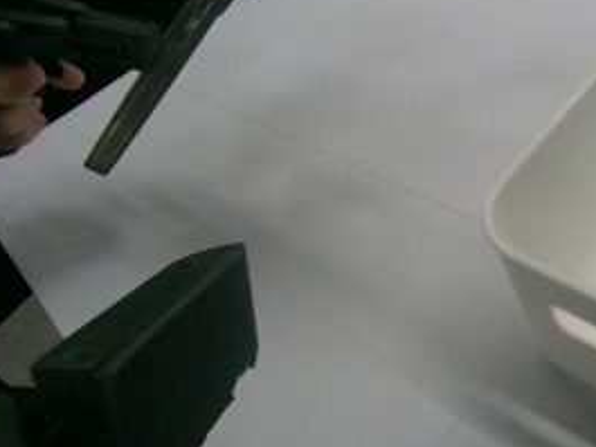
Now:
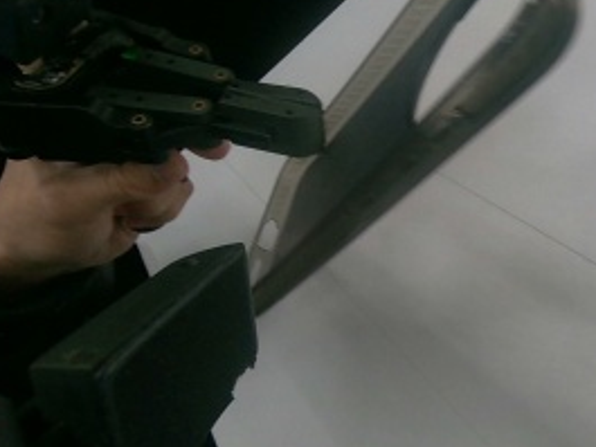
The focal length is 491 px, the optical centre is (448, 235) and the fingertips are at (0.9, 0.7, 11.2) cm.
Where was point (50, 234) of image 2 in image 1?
out of view
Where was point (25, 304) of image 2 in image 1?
out of view
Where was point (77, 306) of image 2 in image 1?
out of view
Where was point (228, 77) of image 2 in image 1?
[82, 8]
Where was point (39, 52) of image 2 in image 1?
out of view
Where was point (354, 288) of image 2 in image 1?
[200, 216]
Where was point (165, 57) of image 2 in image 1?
out of view
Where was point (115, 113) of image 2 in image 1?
out of view
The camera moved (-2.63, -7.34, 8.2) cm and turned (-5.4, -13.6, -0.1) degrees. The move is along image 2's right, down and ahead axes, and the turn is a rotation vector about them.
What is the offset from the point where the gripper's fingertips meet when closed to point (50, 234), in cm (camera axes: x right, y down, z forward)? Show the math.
Match in image 1: out of view, so can't triangulate
Depth by eye ≈ 22.2 cm
Right of the camera ≈ -18.2 cm
Down from the camera ≈ 0.0 cm
Offset = (right, down, depth) − fingertips = (-18.2, 0.0, 22.2) − (0.9, 0.7, 11.2) = (-19.1, -0.7, 11.0) cm
Is that point where the fingertips would close? no
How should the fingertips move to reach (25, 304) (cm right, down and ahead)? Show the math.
Match in image 1: out of view, so can't triangulate
Depth by eye ≈ 25.0 cm
Right of the camera ≈ -21.8 cm
Down from the camera ≈ 3.6 cm
Offset = (right, down, depth) − fingertips = (-21.8, 3.6, 25.0) − (0.9, 0.7, 11.2) = (-22.7, 2.9, 13.8) cm
Is that point where the fingertips would close? no
